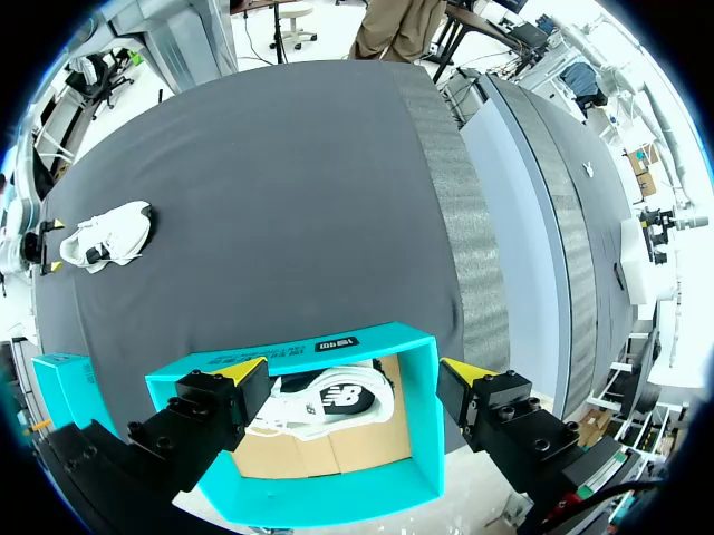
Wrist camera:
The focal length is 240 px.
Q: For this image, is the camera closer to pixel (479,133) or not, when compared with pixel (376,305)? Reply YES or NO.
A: NO
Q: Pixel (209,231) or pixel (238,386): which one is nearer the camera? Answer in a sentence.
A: Between pixel (209,231) and pixel (238,386), the one more in the foreground is pixel (238,386).
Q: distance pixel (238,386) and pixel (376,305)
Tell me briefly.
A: The straight-line distance between pixel (238,386) and pixel (376,305) is 0.316 meters.
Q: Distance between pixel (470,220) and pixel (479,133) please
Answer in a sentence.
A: Taking depth into account, pixel (470,220) and pixel (479,133) are 0.579 meters apart.
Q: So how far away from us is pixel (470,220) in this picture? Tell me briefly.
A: The picture puts pixel (470,220) at a depth of 0.425 meters.
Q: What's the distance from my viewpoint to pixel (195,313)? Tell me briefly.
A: The camera sees pixel (195,313) at a depth of 0.335 meters.
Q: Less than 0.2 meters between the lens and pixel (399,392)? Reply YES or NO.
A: NO
